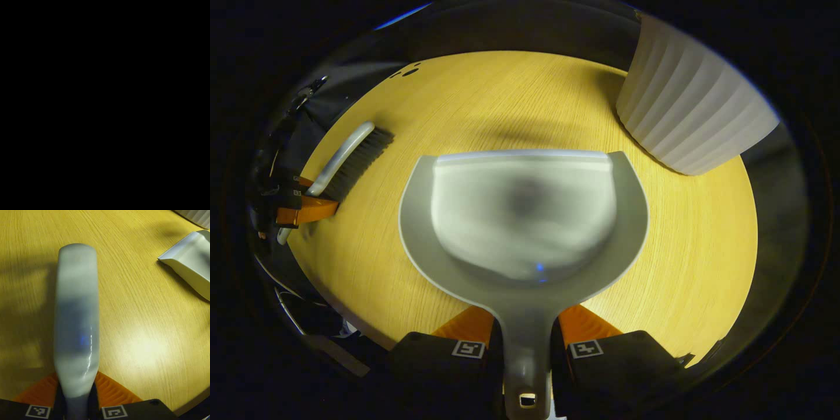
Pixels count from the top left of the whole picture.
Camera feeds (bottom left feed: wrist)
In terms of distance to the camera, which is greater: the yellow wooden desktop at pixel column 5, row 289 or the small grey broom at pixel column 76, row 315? The yellow wooden desktop
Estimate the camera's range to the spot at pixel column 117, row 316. 159 mm
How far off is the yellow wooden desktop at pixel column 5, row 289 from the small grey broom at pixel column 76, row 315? 115 mm
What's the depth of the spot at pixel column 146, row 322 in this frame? 163 mm
